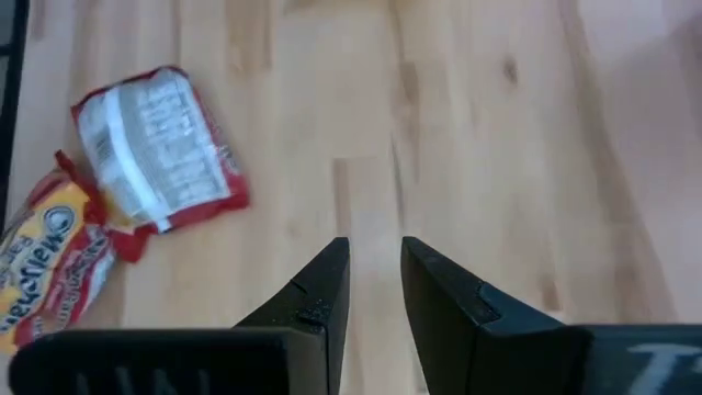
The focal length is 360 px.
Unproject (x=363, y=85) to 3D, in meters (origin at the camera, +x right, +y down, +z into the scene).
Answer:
(0.010, -0.081, 0.256)

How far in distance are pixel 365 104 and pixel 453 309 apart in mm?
203

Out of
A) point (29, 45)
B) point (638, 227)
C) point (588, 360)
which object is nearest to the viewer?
point (588, 360)

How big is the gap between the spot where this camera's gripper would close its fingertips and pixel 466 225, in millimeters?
129

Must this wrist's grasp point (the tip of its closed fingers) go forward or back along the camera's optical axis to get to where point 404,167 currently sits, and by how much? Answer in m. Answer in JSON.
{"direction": "forward", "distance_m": 0.129}

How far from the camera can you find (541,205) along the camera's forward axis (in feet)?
0.70

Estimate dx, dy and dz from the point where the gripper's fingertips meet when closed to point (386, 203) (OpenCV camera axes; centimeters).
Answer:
(1.4, -1.5, 12.7)

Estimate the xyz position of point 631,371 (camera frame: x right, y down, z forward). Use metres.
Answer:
(0.029, 0.018, 0.036)

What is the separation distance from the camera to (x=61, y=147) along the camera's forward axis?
0.31 meters

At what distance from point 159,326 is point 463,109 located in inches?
10.41

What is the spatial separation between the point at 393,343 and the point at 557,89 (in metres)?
0.19

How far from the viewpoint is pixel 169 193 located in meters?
0.25

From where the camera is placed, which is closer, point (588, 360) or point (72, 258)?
point (588, 360)

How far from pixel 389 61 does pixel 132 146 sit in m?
0.19

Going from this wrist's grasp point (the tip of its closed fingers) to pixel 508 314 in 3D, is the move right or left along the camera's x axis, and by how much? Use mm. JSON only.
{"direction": "right", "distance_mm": 18}

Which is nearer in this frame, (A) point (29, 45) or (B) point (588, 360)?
(B) point (588, 360)

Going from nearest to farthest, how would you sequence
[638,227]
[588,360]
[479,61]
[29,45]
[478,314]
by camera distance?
[588,360] → [478,314] → [638,227] → [479,61] → [29,45]

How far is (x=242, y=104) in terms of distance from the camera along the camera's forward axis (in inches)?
10.88

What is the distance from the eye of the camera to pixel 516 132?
0.23 m

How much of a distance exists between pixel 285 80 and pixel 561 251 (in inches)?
8.65

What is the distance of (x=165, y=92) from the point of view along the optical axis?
250 millimetres

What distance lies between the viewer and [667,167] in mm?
202

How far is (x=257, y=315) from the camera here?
62 mm

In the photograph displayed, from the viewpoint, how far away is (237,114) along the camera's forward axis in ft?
0.91

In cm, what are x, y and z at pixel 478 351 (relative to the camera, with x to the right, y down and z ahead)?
(2.2, 2.6, 6.0)

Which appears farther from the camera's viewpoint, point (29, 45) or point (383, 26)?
point (29, 45)
